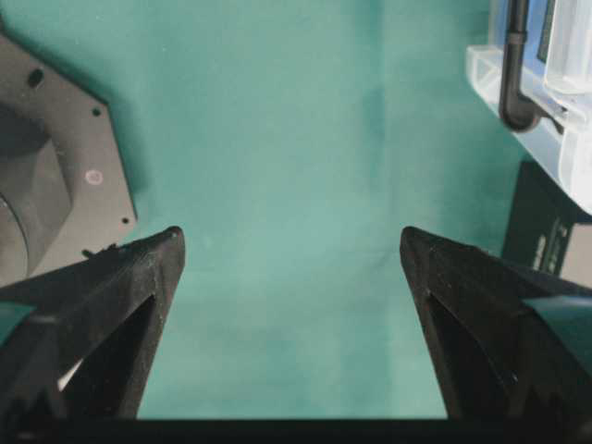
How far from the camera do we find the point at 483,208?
0.44 metres

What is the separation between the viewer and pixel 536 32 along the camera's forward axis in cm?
28.3

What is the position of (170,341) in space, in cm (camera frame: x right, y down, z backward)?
(-9.7, 10.3, -48.9)

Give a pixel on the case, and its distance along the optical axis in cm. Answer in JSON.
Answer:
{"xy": [531, 103], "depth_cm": 28.3}

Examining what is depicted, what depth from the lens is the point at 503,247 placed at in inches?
18.09

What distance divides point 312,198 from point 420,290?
0.938 ft

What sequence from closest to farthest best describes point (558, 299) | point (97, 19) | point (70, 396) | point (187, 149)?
1. point (558, 299)
2. point (70, 396)
3. point (97, 19)
4. point (187, 149)

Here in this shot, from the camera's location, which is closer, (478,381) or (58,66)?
(478,381)

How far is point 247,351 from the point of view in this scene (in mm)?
498

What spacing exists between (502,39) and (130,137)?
0.810 feet

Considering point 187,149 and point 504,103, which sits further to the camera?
point 187,149

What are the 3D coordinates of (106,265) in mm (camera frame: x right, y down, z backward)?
(-39, 10, -127)

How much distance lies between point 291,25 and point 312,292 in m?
0.21

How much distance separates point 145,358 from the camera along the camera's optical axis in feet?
0.45

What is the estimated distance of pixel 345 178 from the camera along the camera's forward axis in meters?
0.42

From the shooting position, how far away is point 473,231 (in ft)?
1.48

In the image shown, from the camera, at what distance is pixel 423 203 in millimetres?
438

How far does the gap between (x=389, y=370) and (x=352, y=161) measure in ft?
0.67
